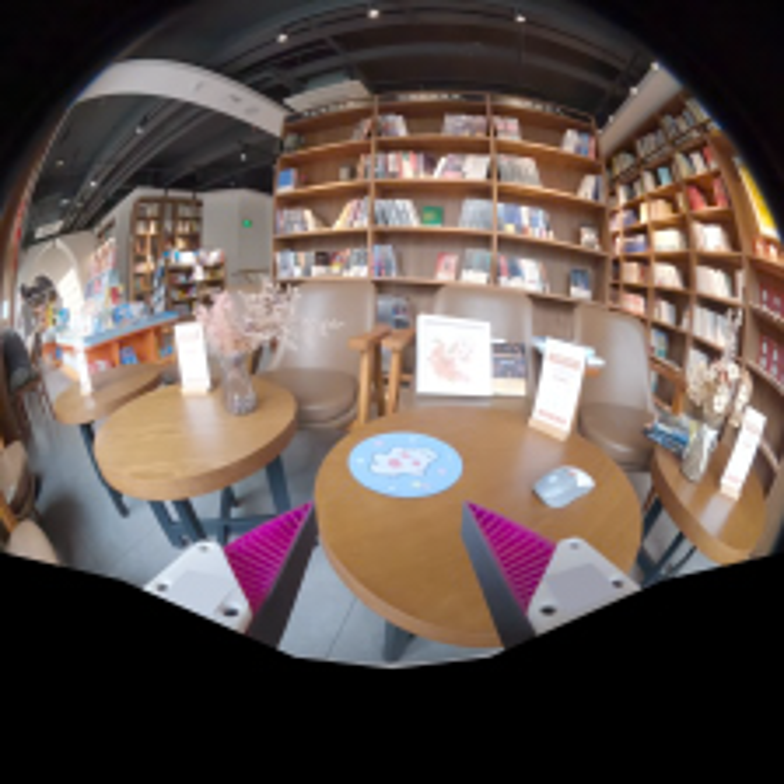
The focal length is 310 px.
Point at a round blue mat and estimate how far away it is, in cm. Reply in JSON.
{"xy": [407, 463], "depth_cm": 54.4}
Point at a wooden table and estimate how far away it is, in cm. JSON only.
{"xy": [334, 526], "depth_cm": 39.0}
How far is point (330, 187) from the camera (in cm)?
187.7
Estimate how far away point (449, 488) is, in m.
0.480
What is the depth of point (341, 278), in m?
2.280
